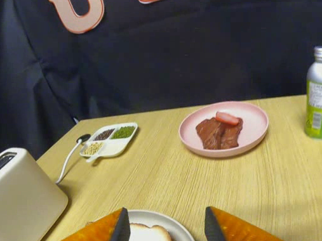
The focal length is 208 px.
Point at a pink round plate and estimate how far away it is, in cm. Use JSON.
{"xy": [254, 128], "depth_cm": 42.5}
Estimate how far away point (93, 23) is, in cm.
67.5
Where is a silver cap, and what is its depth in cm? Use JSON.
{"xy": [321, 52], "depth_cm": 24.8}
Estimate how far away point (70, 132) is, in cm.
74.0
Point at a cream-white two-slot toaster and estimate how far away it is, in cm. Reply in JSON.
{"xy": [8, 201], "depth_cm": 24.5}
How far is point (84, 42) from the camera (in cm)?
74.8
